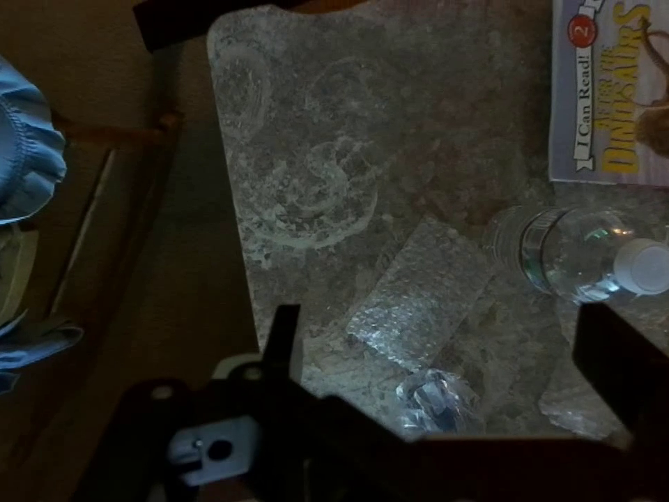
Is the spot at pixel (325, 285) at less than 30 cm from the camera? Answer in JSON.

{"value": false}

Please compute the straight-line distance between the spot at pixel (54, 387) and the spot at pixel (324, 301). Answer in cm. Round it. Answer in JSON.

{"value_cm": 84}

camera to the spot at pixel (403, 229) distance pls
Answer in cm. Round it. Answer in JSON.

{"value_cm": 45}

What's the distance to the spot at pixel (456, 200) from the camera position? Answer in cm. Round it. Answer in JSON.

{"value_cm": 45}

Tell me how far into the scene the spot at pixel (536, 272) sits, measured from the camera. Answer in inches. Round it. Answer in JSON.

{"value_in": 13}

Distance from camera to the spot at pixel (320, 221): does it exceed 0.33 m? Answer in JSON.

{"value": true}

